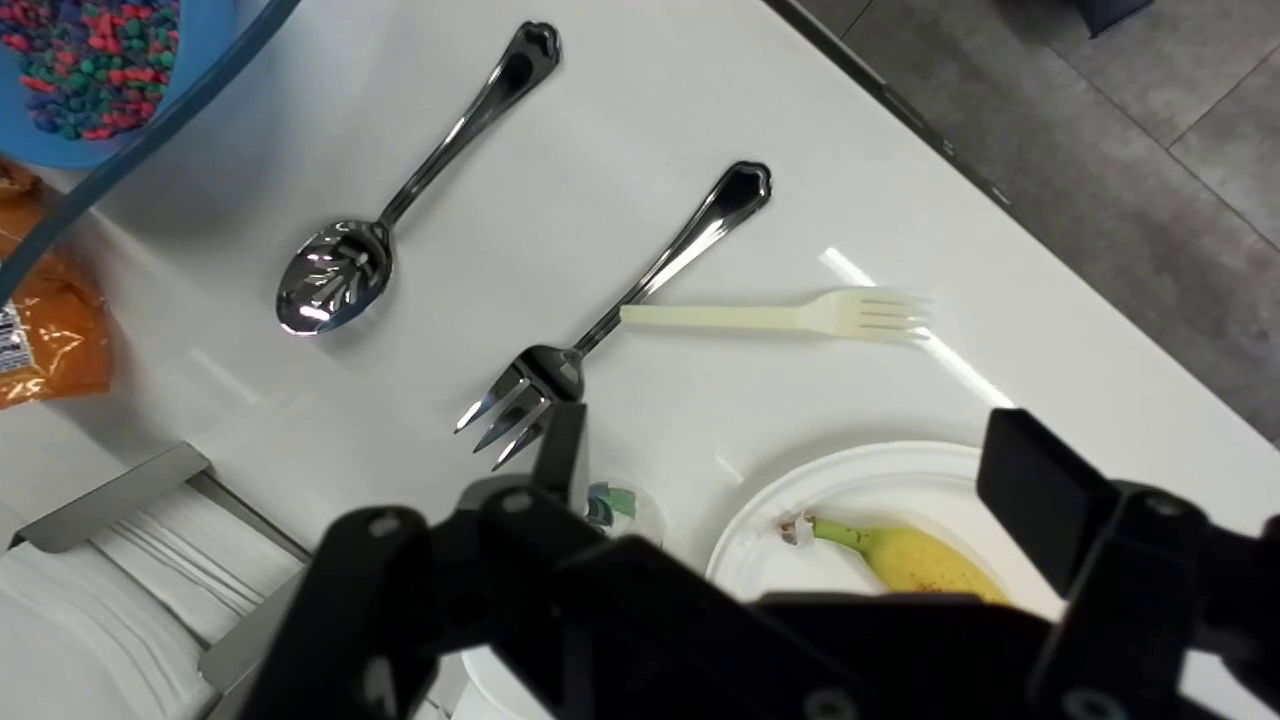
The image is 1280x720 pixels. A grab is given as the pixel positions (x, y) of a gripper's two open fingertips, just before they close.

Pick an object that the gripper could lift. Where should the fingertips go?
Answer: [[306, 221], [408, 288]]

